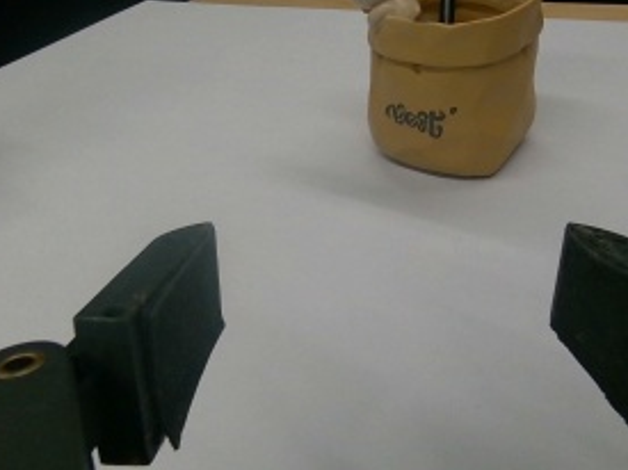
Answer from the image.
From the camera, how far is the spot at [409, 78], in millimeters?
about 218 mm
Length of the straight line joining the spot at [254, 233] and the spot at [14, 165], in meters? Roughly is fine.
about 0.22 m
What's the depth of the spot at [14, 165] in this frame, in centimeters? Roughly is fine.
about 36 cm
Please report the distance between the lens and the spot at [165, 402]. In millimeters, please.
about 75 mm
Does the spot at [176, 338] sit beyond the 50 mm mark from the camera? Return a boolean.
true
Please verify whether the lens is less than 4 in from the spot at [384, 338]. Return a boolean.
false
